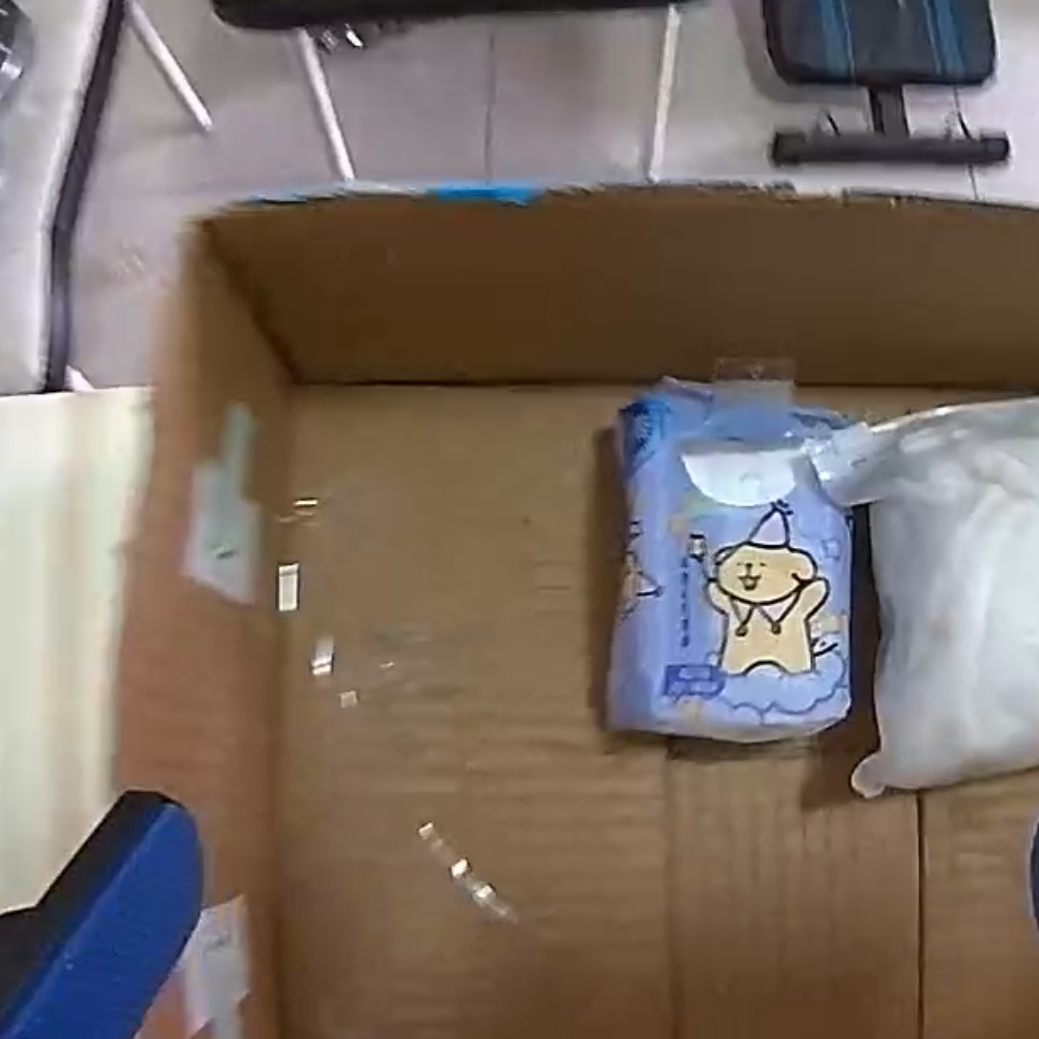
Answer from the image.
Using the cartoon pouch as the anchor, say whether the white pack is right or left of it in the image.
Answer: Right
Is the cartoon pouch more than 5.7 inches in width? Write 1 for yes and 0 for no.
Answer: 0
